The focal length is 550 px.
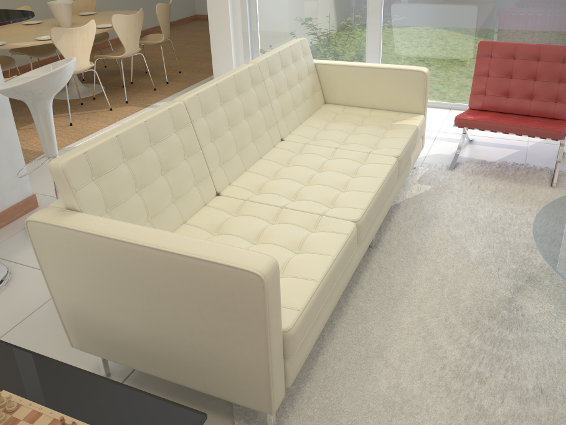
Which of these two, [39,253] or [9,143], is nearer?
[39,253]

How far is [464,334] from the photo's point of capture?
8.03 feet

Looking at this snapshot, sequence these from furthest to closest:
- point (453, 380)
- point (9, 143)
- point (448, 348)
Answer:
point (9, 143)
point (448, 348)
point (453, 380)

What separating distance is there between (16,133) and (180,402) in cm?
215

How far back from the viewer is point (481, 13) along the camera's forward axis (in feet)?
15.3

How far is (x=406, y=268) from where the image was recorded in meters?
2.90

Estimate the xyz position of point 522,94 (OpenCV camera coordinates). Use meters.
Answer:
(1.73, -0.85, 3.93)

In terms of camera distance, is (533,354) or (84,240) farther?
(533,354)

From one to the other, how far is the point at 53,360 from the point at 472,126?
298 cm

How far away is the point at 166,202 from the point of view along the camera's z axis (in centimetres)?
242

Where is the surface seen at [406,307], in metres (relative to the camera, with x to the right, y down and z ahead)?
(0.58, 0.44, 2.62)

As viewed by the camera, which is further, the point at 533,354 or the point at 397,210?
the point at 397,210

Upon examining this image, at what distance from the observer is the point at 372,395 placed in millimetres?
2181

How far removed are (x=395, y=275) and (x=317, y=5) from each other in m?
3.31

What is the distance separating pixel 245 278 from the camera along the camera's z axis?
1676mm

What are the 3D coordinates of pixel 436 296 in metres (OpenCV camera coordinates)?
(0.74, 0.40, 2.69)

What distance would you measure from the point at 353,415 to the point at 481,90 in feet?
9.34

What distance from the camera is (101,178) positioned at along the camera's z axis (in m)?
2.11

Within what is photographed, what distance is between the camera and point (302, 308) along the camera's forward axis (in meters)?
1.97

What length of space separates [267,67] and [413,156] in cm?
111

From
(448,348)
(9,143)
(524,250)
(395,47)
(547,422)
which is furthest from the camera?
(395,47)

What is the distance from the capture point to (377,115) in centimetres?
374

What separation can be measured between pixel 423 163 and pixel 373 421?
2.41 metres
